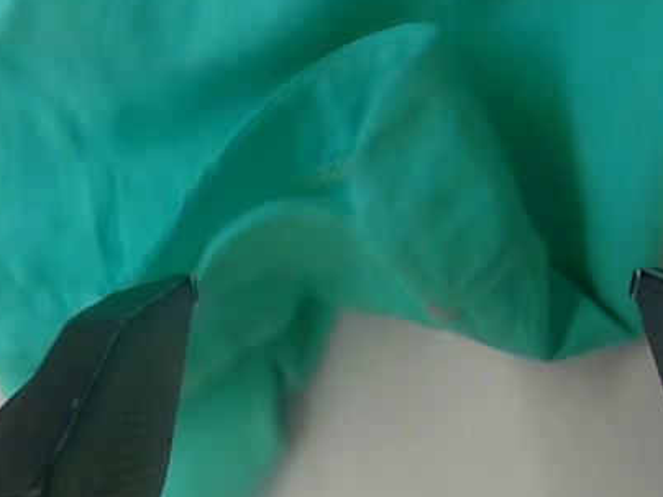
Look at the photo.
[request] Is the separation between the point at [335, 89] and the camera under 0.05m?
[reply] Nope.
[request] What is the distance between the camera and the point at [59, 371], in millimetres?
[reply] 67mm.
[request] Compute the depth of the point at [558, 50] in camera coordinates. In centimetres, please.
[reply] 9.4cm.
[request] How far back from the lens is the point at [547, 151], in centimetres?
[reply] 9.9cm.
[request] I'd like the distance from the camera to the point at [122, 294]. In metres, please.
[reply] 0.087m.
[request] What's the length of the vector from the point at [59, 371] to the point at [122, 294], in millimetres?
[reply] 21mm.
